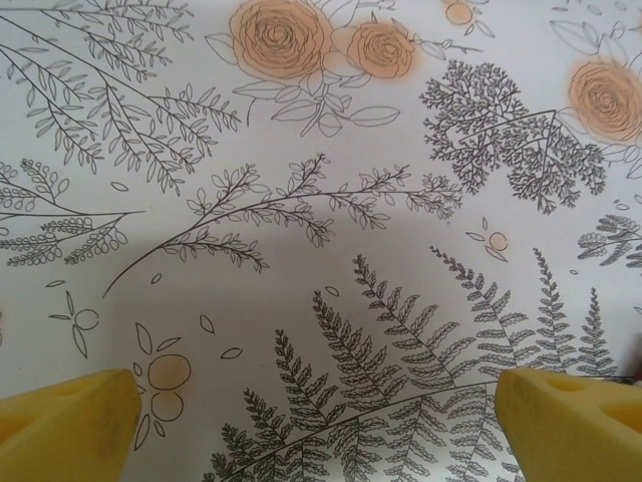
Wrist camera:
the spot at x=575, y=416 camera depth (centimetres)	7.3
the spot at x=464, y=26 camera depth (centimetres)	16.9
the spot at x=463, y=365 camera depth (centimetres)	13.8
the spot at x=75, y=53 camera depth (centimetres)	13.8
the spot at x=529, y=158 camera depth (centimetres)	16.1
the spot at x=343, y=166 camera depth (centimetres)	14.6
